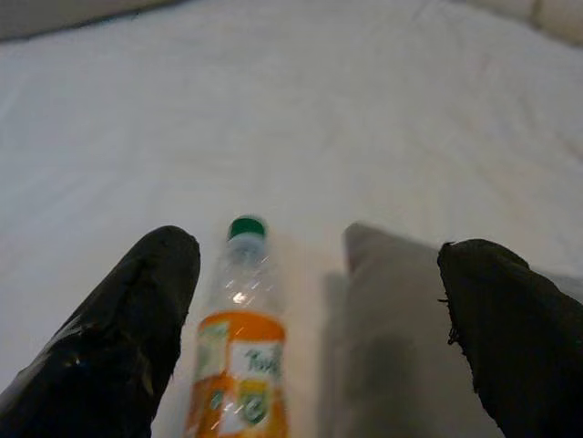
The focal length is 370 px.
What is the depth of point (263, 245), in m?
0.263
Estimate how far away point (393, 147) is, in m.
0.404
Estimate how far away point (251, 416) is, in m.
0.172
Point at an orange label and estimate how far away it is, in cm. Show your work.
Pixel: (238, 391)
Edge pixels: (195, 375), (281, 375)
Size in pixels = 281 - 195 = 86 px
True size ≈ 4.4 cm
Depth = focal length × true size / size in pixels = 370 × 4.4 / 86 = 18.9 cm
